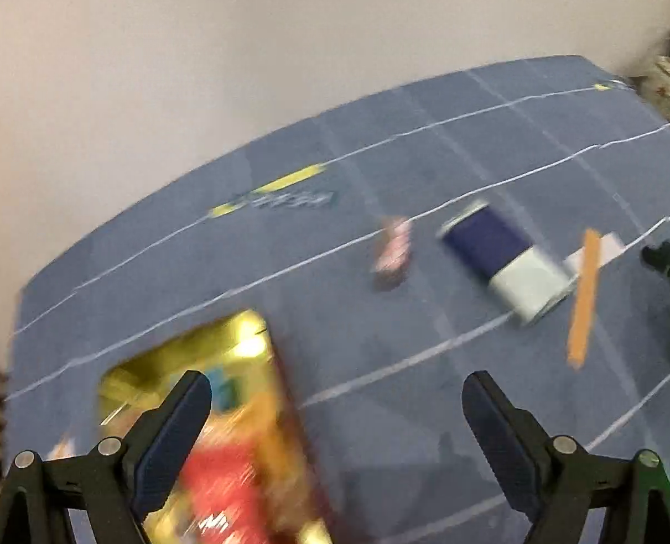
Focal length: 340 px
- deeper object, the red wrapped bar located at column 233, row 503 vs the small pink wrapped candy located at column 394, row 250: The small pink wrapped candy.
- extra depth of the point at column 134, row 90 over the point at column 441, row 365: 3.6 inches.
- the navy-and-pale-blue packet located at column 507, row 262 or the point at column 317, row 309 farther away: The point at column 317, row 309.
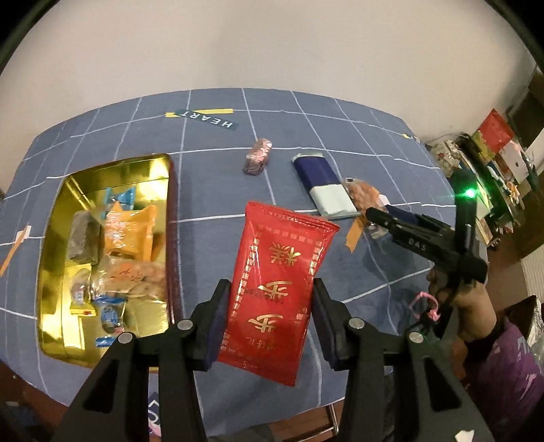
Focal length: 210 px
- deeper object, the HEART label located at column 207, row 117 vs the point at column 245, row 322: The HEART label located at column 207, row 117.
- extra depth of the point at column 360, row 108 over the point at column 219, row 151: 7.2 inches.
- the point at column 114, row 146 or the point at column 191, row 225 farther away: The point at column 114, row 146.
